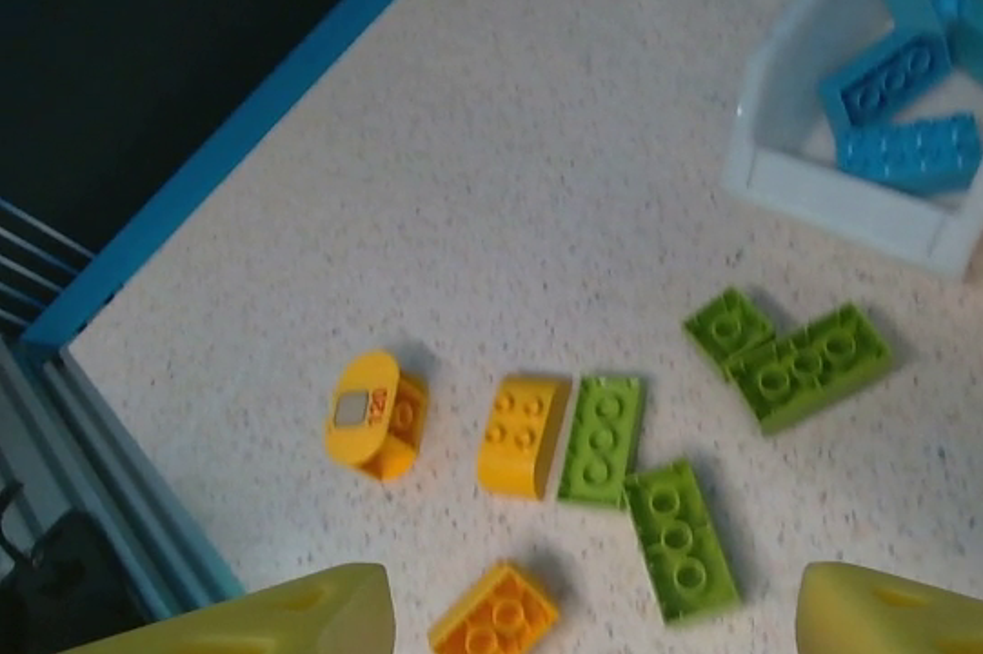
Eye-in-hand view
Q: If arms enter from the left and right edges of the photo and the nearer arm always does the grasp, should the left arm take the lime-green studded plastic brick at x=685, y=564?
A: No
Q: When listing objects in order starting from the image's left edge, does the green lego at x=791, y=376 come after or before the gripper?
A: After
Q: If a banner gradually covered the image from the top down, which of the green lego at x=791, y=376 or the lime-green studded plastic brick at x=685, y=564 would be hidden first?
A: The green lego
Q: Scanning the photo from top to bottom, do you reach the green lego at x=791, y=376 after the lime-green studded plastic brick at x=685, y=564?
A: No
Q: Pushing it toward the image centre, which direction does the lime-green studded plastic brick at x=685, y=564 go: left or right?
A: Left
